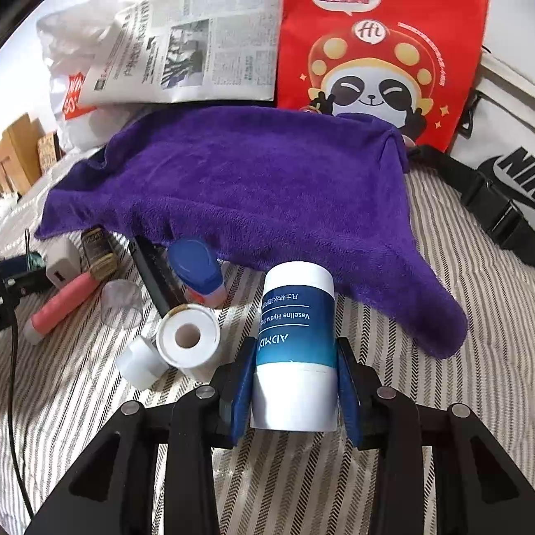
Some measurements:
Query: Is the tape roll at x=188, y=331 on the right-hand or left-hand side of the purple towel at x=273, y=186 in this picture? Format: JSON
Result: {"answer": "left"}
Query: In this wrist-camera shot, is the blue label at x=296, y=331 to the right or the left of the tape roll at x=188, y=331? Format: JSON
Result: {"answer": "right"}
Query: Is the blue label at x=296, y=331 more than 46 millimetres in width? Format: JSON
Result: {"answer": false}
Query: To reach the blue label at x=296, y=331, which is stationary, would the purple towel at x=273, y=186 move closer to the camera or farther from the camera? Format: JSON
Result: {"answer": "closer"}
